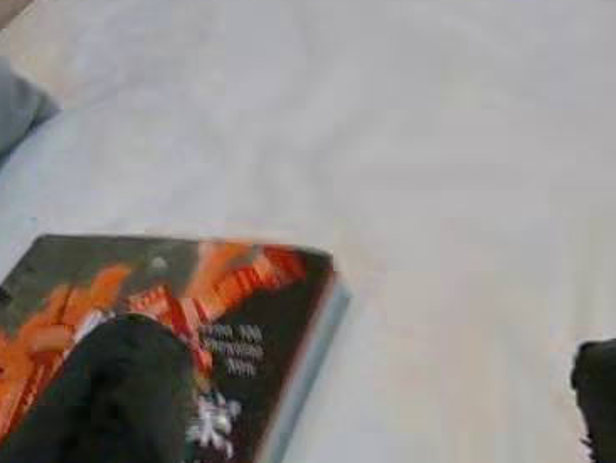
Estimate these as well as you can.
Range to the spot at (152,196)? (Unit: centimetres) I'd say 34.4 cm.
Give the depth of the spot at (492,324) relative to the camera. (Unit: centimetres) I'd estimate 23.9 cm.
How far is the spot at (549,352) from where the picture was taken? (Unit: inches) 8.9 in, roughly.
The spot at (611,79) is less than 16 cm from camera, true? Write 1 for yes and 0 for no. 0
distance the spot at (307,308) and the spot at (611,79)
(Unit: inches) Approximately 7.5 in.
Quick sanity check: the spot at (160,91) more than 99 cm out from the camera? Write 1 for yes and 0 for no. 0
